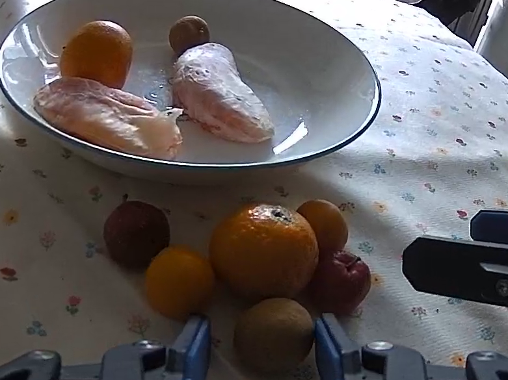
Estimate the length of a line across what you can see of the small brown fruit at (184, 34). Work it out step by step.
True size ≈ 2.6 cm
Opposite edges: (169, 42), (207, 24)
Apparent size = sqrt((207 - 169)^2 + (42 - 24)^2) = 42 px
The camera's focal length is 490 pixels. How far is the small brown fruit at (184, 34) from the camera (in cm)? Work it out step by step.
Depth = focal length * true size / apparent size = 490 * 2.6 / 42 = 30.3 cm
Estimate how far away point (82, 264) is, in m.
0.179
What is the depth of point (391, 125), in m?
0.301
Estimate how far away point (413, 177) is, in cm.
26.5
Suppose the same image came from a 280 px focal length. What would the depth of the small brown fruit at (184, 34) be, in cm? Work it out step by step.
Depth = focal length * true size / apparent size = 280 * 2.6 / 42 = 17.3 cm
